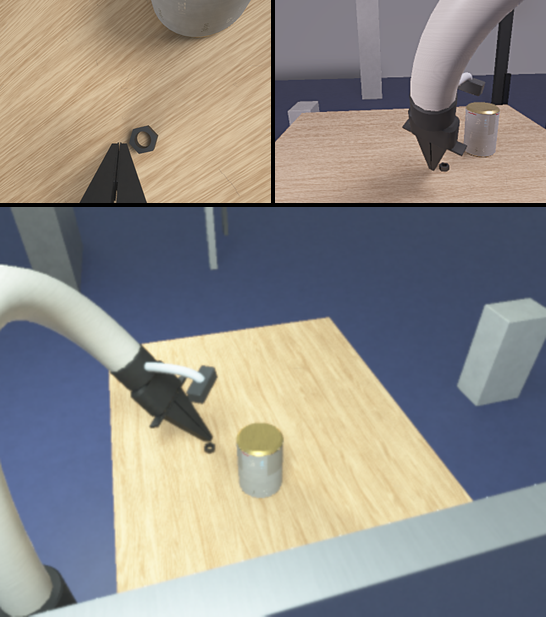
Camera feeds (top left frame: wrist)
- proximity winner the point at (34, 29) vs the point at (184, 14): The point at (184, 14).
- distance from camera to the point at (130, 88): 172 mm.
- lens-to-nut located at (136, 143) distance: 160 mm.
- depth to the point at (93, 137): 176 mm.
